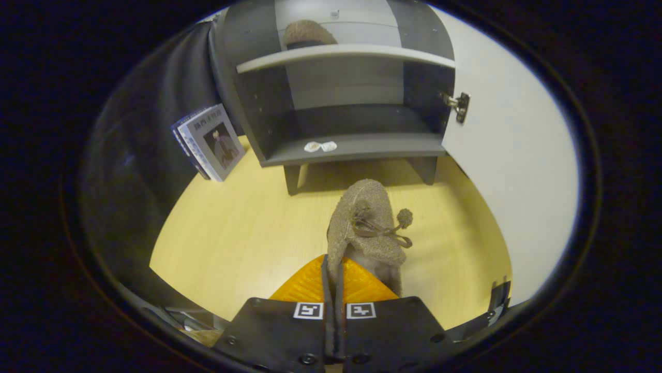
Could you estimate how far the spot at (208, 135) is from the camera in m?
Around 0.37 m.

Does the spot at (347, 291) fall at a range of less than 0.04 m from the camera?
No.

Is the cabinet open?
Yes, it's open.

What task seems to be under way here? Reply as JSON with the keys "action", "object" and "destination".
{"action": "put away", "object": "brown slipper", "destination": "small grey cabinet"}

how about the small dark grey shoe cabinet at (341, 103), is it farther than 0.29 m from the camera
Yes.

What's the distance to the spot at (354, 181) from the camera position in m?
Around 0.40 m.

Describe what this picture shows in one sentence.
A fisheye view shows a gripper with orange inner parts holding a brown slipper with a bow in front of a small dark grey cabinet on a pale wooden surface, with books standing to the left.

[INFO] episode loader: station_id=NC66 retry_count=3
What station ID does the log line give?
The station ID in the log line is NC66.

